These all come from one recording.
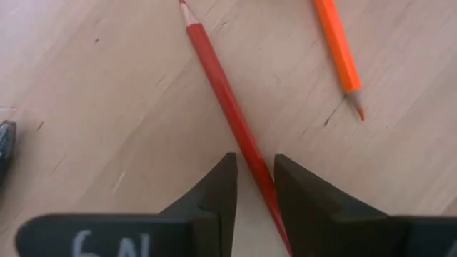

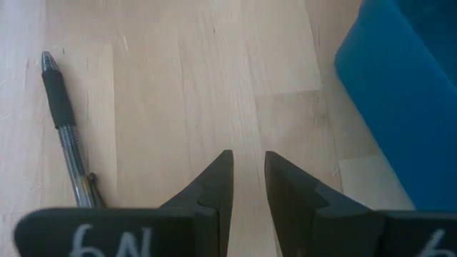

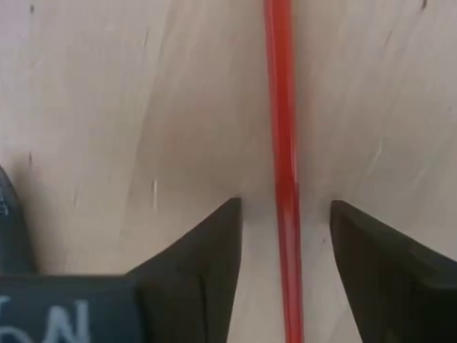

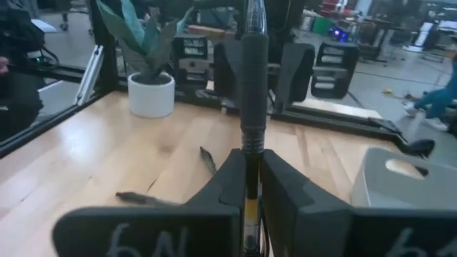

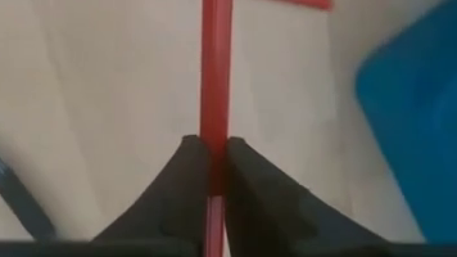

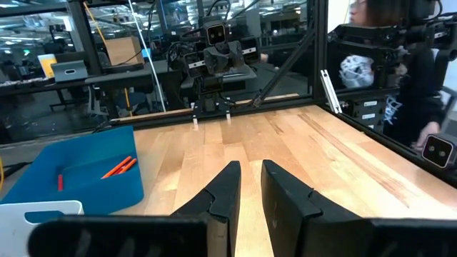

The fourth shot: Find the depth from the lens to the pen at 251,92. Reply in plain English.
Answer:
The photo places the pen at 251,92 at a depth of 8.6 cm.
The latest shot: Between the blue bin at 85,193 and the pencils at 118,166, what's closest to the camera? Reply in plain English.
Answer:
Between the blue bin at 85,193 and the pencils at 118,166, the one that comes first in depth is the blue bin.
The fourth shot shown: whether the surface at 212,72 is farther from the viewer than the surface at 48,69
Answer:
no
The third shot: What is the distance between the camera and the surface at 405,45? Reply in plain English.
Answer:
The surface at 405,45 lies at roughly 8.2 cm from the camera.
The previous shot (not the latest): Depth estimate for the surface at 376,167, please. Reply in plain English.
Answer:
From where the picture was taken, the surface at 376,167 is about 26.5 cm away.
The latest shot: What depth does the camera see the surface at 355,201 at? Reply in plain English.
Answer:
Seen from the camera, the surface at 355,201 lies at a depth of 33.5 cm.
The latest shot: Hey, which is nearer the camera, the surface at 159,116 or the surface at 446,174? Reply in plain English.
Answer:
Checking the surface at 159,116 against the surface at 446,174, the one with less depth is the surface at 446,174.
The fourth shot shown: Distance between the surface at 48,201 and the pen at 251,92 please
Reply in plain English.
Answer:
The distance from the surface at 48,201 to the pen at 251,92 is 32.9 cm.
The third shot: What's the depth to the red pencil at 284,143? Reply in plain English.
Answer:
The distance from the camera to the red pencil at 284,143 is 9.5 cm.
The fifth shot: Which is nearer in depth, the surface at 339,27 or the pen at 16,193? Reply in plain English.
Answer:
Of the surface at 339,27 and the pen at 16,193, the lower depth value goes to the pen at 16,193.
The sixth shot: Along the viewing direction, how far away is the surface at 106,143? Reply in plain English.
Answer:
From where the picture was taken, the surface at 106,143 is about 56.0 cm away.
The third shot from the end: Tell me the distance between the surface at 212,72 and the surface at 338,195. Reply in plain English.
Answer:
Between the surface at 212,72 and the surface at 338,195, the distance is 28.4 cm.
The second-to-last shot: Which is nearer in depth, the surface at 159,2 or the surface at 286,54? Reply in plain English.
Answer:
The nearer to the camera, of the surface at 159,2 and the surface at 286,54, is the surface at 159,2.
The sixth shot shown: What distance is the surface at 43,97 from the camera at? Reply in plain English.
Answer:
The camera's distance to the surface at 43,97 comes out to 304.8 cm.
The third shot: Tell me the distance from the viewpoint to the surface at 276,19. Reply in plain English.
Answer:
The z-distance from the camera to the surface at 276,19 is 8.2 cm.
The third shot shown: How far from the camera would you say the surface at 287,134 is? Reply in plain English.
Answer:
Looking through the camera, the surface at 287,134 is about 9.4 cm away.
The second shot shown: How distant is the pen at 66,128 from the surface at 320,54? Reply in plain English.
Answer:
Going straight from the surface at 320,54 to the pen at 66,128 covers 17.6 cm.
